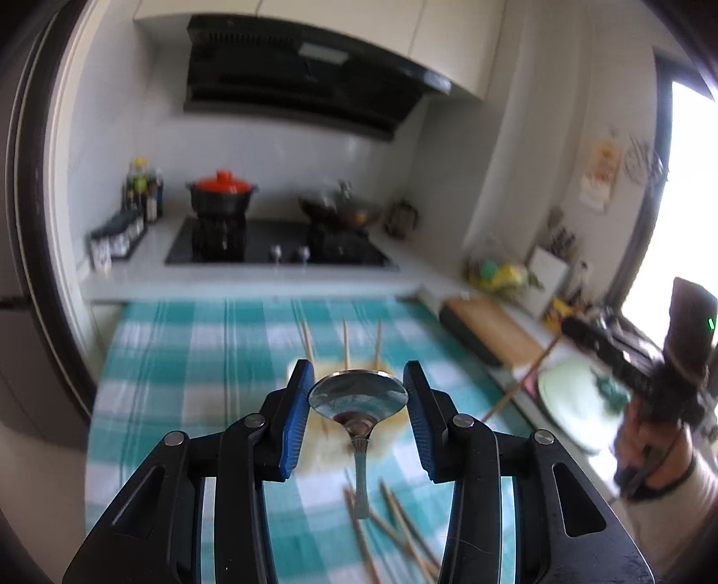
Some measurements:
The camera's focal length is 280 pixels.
Does pixel (330,75) lie beyond 20 inches of the camera? Yes or no?
yes
does pixel (167,401) exceed 9 inches in distance from the camera
Yes or no?
yes
Estimate the camera's range to pixel (568,360). (in inches) Roughly is fine.
27 inches
Is pixel (551,412) farther from the camera than pixel (256,300), or is it the other way around?
pixel (256,300)
Find the distance between pixel (364,236) and the camera. (in inches) Roughly is fine.
40 inches
Are the camera and pixel (301,354) separated by more than 10 inches? Yes or no?
yes
I'd like to know the distance between pixel (551,412) and pixel (568,360). (in inches) Roughly is fine.
13 inches
